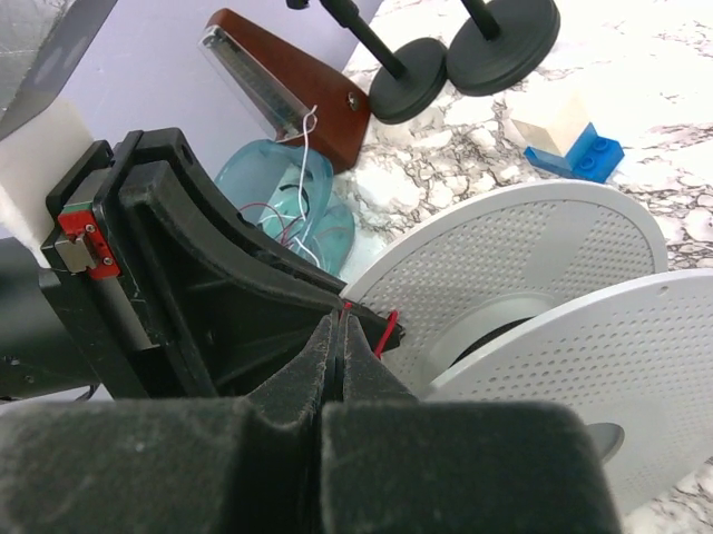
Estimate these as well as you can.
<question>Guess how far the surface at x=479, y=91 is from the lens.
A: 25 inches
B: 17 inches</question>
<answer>B</answer>
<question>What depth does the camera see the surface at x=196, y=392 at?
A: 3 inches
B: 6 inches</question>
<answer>B</answer>
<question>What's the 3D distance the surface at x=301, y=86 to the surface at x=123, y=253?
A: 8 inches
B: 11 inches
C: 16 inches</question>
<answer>C</answer>
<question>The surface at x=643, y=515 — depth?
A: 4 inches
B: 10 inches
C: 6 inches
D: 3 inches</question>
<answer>B</answer>
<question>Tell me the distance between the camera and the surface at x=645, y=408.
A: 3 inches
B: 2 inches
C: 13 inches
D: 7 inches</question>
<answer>D</answer>
